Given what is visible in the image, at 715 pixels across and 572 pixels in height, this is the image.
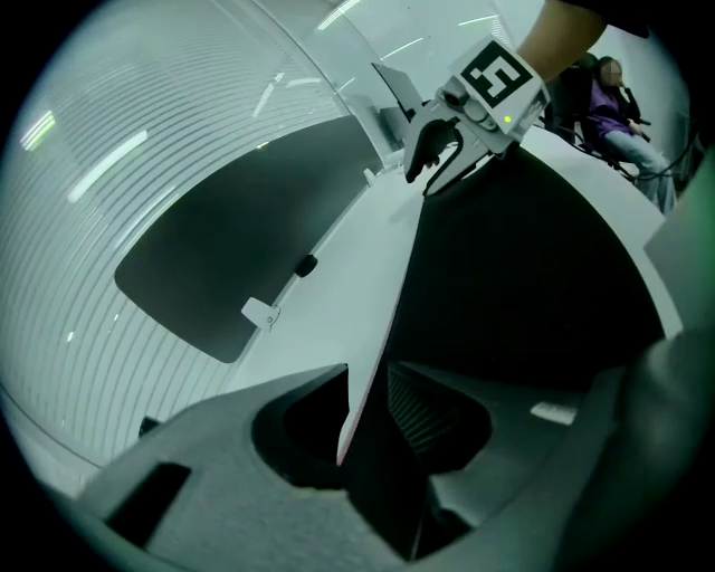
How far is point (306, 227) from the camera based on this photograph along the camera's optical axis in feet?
1.134

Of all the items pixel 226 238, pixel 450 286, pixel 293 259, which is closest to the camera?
pixel 450 286

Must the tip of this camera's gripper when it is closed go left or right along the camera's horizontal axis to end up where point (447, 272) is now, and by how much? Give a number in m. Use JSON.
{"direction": "right", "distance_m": 0.068}

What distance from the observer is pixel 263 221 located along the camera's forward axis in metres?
0.272

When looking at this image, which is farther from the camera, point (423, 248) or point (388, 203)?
point (388, 203)

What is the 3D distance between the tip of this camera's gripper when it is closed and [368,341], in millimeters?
45

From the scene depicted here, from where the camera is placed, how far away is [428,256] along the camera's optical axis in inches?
6.94

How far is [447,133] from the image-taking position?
0.550 feet

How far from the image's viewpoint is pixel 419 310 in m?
0.139

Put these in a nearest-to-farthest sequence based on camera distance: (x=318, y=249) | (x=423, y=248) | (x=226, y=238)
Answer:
(x=423, y=248) → (x=226, y=238) → (x=318, y=249)

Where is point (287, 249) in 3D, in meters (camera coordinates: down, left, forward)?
(-0.063, 0.147, 0.313)

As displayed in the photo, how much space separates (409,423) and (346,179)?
0.528 m

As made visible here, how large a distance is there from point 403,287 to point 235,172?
0.336 metres

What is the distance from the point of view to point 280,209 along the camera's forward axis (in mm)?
298

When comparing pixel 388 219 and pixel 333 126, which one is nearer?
pixel 388 219

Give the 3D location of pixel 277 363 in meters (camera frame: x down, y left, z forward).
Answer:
(0.110, 0.114, 0.200)

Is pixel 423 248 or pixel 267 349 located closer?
pixel 423 248

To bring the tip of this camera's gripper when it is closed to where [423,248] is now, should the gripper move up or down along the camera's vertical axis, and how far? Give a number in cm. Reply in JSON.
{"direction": "up", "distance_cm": 9.2}

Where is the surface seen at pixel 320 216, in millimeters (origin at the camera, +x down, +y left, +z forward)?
(-154, 99, 373)

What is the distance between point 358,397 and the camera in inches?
4.78

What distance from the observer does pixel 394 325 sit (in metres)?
0.147

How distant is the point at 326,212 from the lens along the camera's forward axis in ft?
1.276

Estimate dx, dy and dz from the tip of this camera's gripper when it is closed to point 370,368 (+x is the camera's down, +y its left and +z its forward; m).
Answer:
(0.020, 0.001, 0.024)

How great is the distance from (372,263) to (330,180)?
30.1 centimetres

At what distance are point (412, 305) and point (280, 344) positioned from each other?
0.193 metres

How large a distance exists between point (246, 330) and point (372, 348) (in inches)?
9.14

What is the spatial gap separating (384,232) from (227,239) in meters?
0.260
